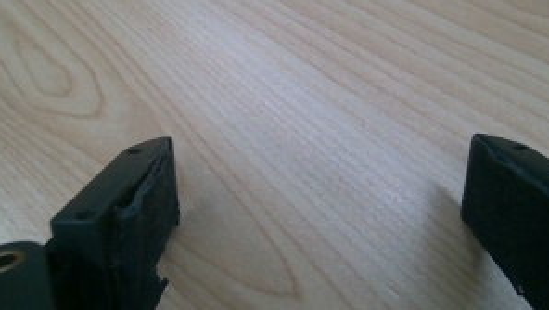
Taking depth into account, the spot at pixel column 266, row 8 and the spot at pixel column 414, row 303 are 10.2 cm apart.
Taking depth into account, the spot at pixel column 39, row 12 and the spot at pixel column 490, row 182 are 15.0 cm apart.
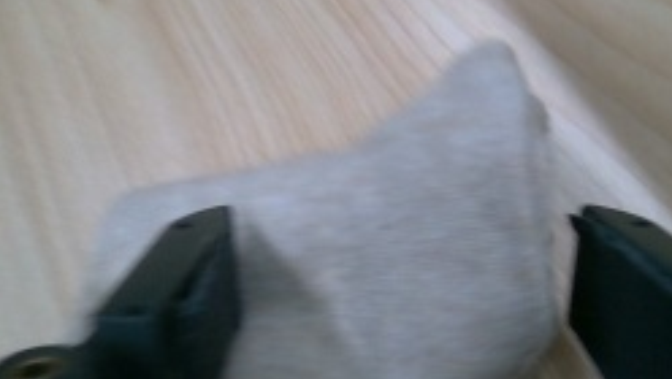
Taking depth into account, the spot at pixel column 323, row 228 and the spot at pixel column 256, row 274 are 1.3 cm apart.
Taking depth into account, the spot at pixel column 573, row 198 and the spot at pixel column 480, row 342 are 5.1 cm apart.
